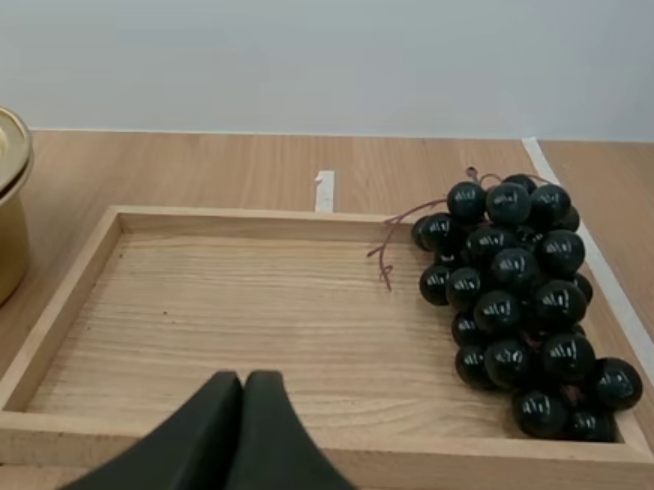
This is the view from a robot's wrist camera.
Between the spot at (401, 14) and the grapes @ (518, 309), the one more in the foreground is the grapes @ (518, 309).
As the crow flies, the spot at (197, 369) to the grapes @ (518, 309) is 14.6 centimetres.
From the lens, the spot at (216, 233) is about 35.0 centimetres away.
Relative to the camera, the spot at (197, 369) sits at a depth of 27.0 centimetres.
